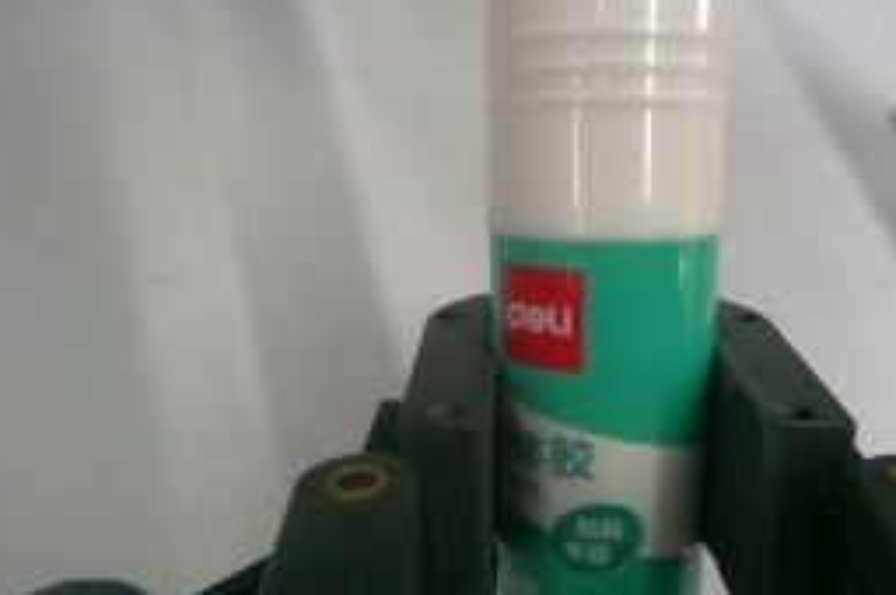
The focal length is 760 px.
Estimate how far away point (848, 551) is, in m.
0.071
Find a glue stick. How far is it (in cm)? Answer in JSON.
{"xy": [603, 29], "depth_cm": 7.5}
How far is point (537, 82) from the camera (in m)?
0.079
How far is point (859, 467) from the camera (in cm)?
7.2
